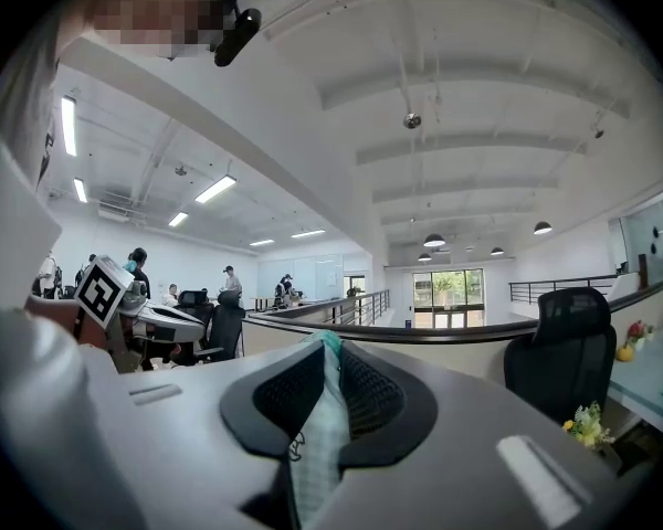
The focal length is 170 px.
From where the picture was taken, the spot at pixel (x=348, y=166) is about 2.874 m away.
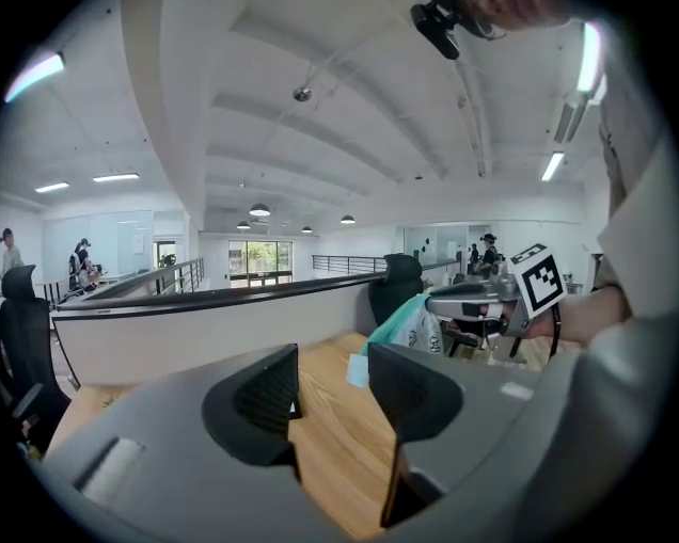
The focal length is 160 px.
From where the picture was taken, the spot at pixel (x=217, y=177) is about 3.674 m away.
